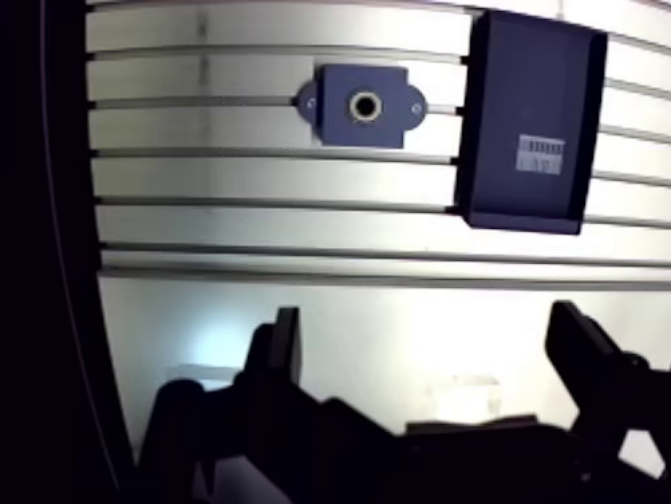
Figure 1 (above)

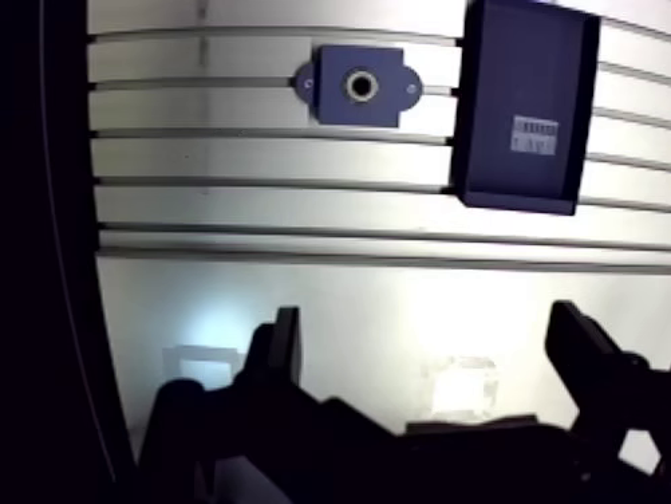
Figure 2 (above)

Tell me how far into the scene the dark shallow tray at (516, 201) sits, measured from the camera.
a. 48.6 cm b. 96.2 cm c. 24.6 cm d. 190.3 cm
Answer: a
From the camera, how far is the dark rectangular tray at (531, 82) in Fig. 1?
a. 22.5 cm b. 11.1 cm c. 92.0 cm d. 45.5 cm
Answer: d
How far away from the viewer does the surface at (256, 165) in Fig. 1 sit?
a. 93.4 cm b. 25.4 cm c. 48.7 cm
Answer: c
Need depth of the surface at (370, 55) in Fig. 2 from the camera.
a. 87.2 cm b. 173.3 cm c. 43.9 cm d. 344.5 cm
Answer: c
